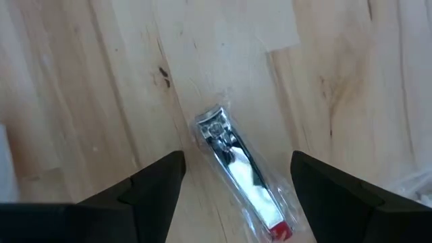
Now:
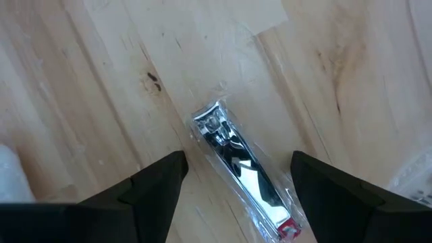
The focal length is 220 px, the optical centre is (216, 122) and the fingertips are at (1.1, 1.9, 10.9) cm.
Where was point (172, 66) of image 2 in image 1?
[185, 65]
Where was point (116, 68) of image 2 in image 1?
[128, 57]
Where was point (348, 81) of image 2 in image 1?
[342, 110]
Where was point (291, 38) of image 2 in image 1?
[300, 61]
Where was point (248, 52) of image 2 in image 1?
[259, 66]
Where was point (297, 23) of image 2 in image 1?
[307, 49]
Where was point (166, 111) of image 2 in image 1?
[171, 108]
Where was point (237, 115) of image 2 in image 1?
[240, 123]
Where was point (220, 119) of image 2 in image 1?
[223, 125]
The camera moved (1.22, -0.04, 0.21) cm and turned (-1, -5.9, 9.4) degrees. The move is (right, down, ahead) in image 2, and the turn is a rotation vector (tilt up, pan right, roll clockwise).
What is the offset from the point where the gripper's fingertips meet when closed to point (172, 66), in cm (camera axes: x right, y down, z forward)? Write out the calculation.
Same point in image 1: (185, 65)
Lens distortion: small
Without the rotation = (185, 65) rotated by (1, 5.9, -9.4) degrees = (199, 66)
Shift in x = 199 - 172 = 27 px
Pixels from centre = 199 - 216 = -17 px
Depth = (focal length * move right - pixels from centre * move ahead) / shift = (220 * 1.22 - (-17) * 0.21) / 27 = (268.4 - (-3.57)) / 27 = 271.97 / 27 = 10.1 cm
Right of the camera = (x - centre x) * depth / focal length = (172 - 216) * 10.1 / 220 = -2.0 cm
Down from the camera = (y - centre y) * depth / focal length = (66 - 122) * 10.1 / 220 = -2.6 cm
From the fingertips = (right, down, depth) - fingertips = (-2.0, -2.6, 10.1) - (1.1, 1.9, 10.9) = (-3.1, -4.5, -0.8) cm
Would closing now pinch that exact spot? no
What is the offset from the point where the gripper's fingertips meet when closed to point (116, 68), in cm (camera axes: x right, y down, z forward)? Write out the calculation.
Same point in image 1: (128, 57)
Lens distortion: small
Without the rotation = (128, 57) rotated by (1, 5.9, -9.4) degrees = (144, 68)
Shift in x = 144 - 116 = 28 px
Pixels from centre = 144 - 216 = -72 px
Depth = (focal length * move right - pixels from centre * move ahead) / shift = (220 * 1.22 - (-72) * 0.21) / 28 = (268.4 - (-15.12)) / 28 = 283.52 / 28 = 10.1 cm
Right of the camera = (x - centre x) * depth / focal length = (116 - 216) * 10.1 / 220 = -4.6 cm
Down from the camera = (y - centre y) * depth / focal length = (68 - 122) * 10.1 / 220 = -2.5 cm
From the fingertips = (right, down, depth) - fingertips = (-4.6, -2.5, 10.1) - (1.1, 1.9, 10.9) = (-5.7, -4.4, -0.8) cm
Would closing now pinch that exact spot? no
